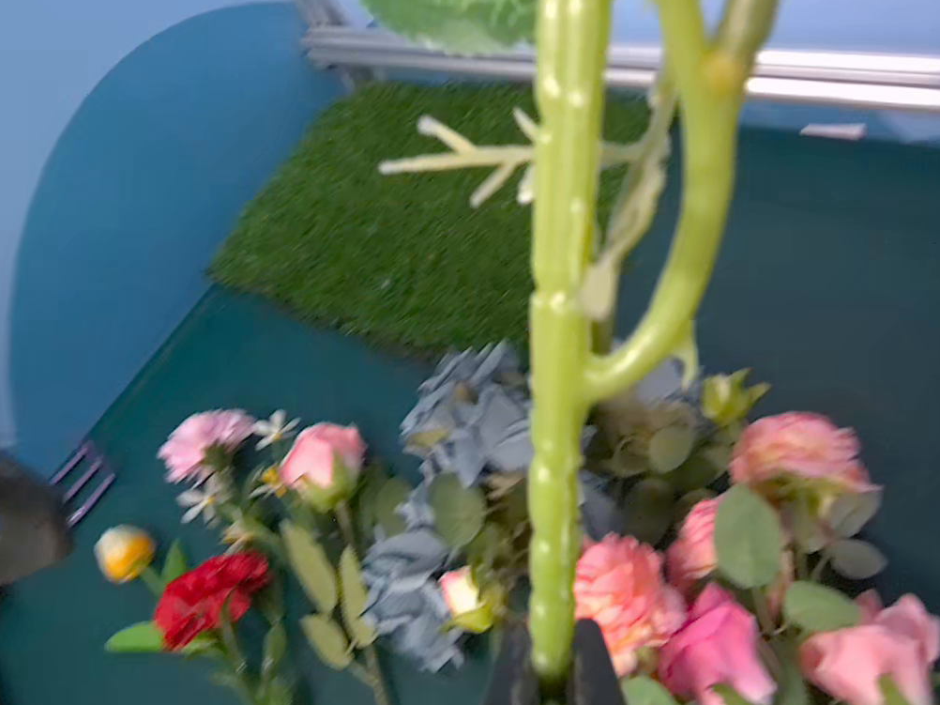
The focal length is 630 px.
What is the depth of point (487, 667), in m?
0.395
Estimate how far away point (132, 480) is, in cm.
59.4
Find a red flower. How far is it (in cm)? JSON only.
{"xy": [216, 587], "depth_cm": 43.9}
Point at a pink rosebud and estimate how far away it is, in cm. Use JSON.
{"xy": [710, 653], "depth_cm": 29.8}
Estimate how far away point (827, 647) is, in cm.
31.0
